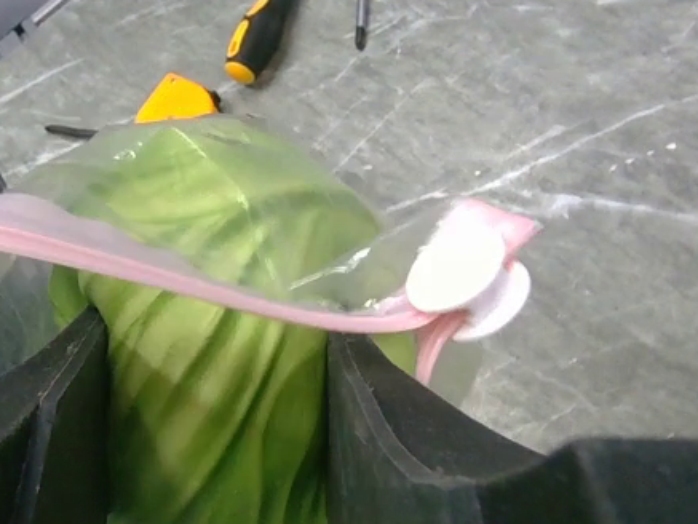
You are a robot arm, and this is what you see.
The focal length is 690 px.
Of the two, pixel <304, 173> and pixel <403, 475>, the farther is pixel <304, 173>.
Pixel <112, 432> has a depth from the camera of 11.9 cm.
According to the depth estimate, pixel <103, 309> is 12.1 cm from the camera.
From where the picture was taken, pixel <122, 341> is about 11.8 cm away.
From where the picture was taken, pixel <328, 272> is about 12.9 cm away.
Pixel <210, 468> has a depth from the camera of 11.6 cm.
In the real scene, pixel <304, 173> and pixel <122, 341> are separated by 5.0 cm, point to point.
